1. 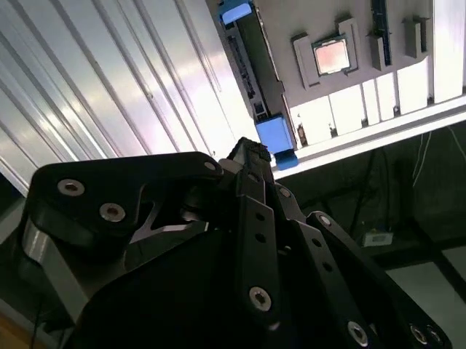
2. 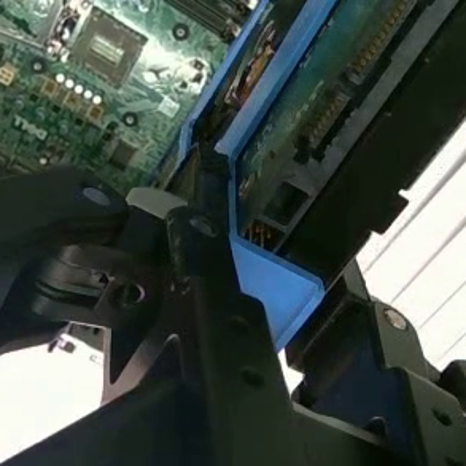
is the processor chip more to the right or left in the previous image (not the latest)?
Right

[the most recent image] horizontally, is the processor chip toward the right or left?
Left

